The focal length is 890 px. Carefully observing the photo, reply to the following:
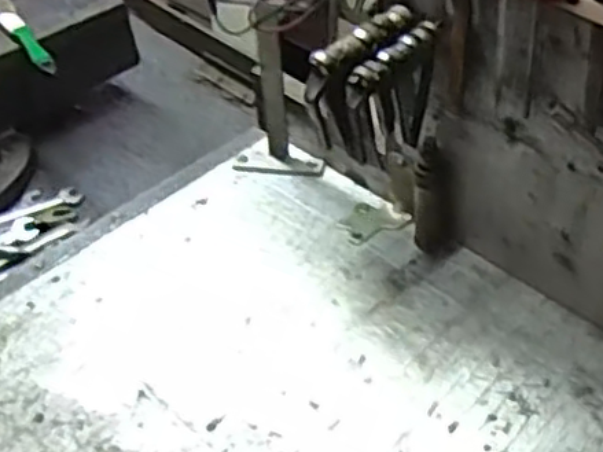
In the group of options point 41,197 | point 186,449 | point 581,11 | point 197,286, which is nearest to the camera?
point 581,11

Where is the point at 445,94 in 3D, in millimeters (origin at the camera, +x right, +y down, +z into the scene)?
(137, -125, 830)

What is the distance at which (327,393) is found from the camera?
828mm

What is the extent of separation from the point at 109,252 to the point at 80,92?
0.324 metres

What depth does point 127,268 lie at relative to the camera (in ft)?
3.182

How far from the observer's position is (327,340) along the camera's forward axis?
87.2 cm

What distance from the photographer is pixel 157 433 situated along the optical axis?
81.1 centimetres

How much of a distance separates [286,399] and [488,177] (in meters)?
0.288

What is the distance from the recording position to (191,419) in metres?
0.819

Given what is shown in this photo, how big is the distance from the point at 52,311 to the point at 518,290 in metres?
0.478

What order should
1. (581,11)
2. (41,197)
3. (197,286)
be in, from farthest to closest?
(41,197) > (197,286) > (581,11)

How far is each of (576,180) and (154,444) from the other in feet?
1.450

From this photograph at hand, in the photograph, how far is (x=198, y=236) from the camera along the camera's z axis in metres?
1.006

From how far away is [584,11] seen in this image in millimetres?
630

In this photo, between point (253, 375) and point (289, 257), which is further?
point (289, 257)

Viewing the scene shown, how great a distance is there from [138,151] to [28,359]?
37.1 centimetres

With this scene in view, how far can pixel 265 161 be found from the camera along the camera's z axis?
3.554 feet

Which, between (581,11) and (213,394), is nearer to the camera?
(581,11)

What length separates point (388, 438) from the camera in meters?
0.787

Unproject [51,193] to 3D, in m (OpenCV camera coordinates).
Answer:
(-0.304, -0.041, 1.104)

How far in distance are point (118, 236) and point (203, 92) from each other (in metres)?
0.334

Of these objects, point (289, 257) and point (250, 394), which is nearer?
point (250, 394)

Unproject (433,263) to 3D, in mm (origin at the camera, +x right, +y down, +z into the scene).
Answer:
(141, 39, 939)
